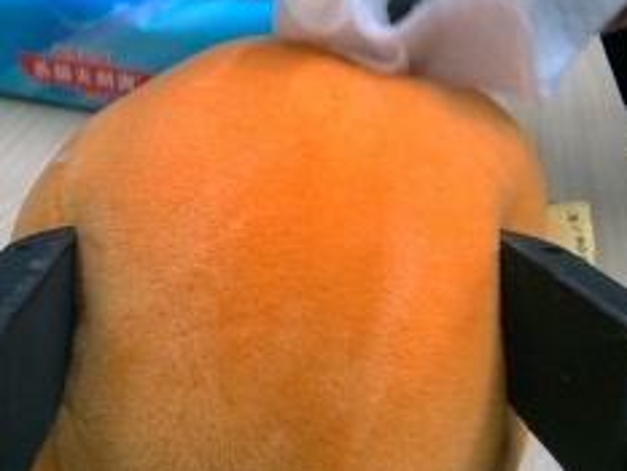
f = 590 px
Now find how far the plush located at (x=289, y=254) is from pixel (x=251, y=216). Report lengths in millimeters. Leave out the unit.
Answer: 7
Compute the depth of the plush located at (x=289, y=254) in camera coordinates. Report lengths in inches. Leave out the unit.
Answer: 3.1
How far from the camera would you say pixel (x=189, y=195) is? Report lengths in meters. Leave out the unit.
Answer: 0.082
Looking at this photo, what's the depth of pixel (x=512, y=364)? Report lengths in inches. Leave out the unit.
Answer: 3.6
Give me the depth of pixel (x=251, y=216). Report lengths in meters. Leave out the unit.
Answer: 0.081
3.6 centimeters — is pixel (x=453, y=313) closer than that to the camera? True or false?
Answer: false
